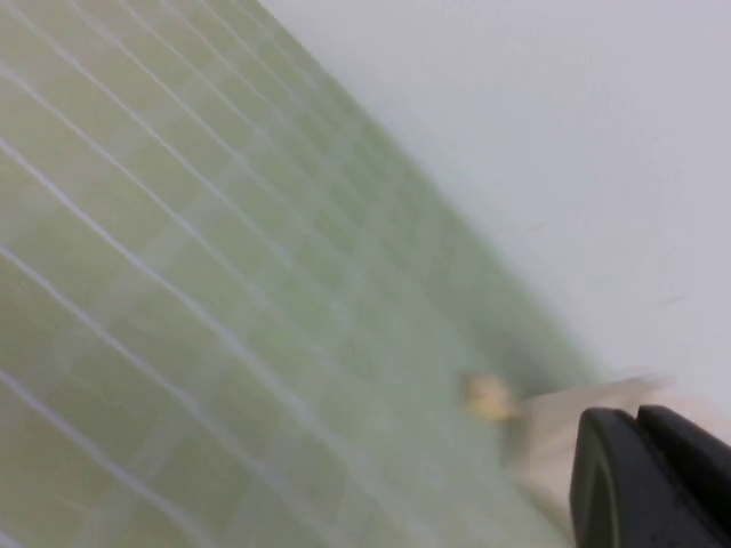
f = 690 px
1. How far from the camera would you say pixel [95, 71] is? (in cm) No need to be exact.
About 36 cm.
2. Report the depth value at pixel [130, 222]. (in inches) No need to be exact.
12 in or so.
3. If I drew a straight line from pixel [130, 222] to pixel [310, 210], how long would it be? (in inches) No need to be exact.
6 in
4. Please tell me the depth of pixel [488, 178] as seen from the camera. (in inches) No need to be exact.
I'd say 24 in.
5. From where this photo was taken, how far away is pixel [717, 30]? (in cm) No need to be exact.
That's 52 cm.
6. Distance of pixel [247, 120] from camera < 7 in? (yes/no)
No.
